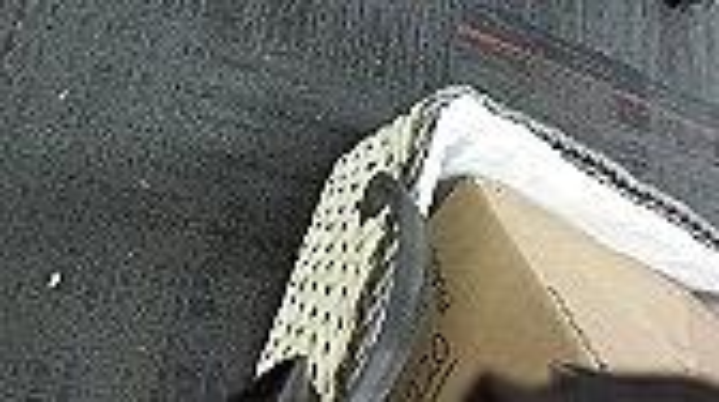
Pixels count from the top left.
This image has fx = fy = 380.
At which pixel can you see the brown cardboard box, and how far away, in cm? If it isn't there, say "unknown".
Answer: 515,301, 20 centimeters
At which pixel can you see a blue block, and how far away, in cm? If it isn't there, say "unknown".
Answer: unknown
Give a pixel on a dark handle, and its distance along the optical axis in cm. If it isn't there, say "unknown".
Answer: 412,284, 15 centimeters
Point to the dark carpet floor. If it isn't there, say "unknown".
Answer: 139,194
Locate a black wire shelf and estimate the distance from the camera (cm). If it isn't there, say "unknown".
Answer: unknown
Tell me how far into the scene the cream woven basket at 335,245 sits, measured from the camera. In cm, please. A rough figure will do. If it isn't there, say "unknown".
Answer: 27 centimeters.
